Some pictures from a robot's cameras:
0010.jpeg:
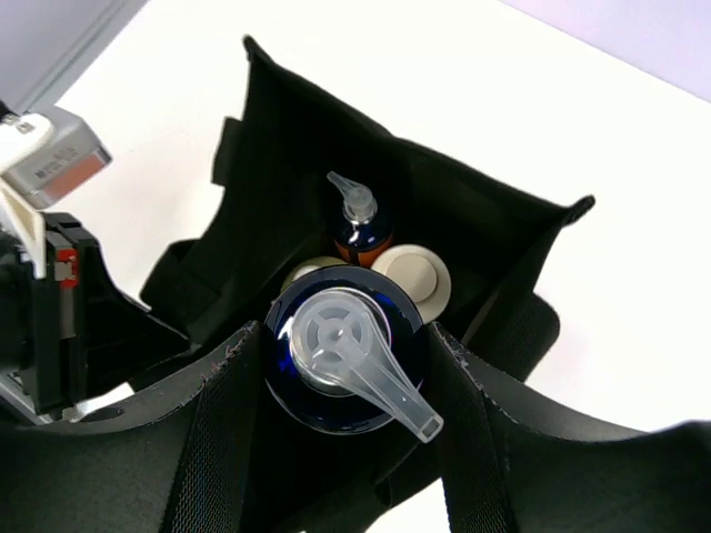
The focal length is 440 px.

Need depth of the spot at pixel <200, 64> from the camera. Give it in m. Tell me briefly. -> Maybe 0.579 metres.
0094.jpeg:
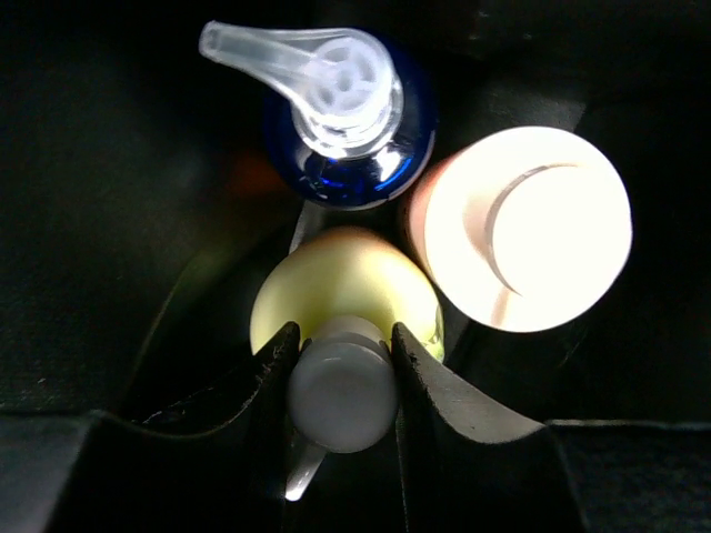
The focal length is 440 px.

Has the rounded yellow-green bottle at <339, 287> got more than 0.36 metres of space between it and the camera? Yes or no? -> No.
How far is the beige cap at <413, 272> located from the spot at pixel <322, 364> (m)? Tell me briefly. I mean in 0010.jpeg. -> About 0.226 metres apart.
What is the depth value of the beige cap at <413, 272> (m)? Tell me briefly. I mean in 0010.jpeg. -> Estimated at 0.342 metres.
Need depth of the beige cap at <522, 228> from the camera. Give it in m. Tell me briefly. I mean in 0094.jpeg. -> 0.122 metres, roughly.
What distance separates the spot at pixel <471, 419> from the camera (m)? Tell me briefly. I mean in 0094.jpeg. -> Somewhere near 0.074 metres.
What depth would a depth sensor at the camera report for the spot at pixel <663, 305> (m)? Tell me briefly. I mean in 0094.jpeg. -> Maybe 0.162 metres.
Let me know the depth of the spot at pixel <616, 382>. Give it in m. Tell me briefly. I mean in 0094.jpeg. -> The spot at pixel <616, 382> sits about 0.175 metres away.
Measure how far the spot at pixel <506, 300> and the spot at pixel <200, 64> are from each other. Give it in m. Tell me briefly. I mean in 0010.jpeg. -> Roughly 0.546 metres in a straight line.
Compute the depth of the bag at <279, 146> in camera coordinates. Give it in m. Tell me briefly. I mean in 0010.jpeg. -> The depth is 0.279 metres.
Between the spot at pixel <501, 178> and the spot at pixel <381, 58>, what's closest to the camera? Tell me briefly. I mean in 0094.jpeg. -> Going with the spot at pixel <381, 58>.
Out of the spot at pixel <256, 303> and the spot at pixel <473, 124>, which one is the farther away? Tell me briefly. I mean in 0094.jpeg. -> The spot at pixel <473, 124> is more distant.
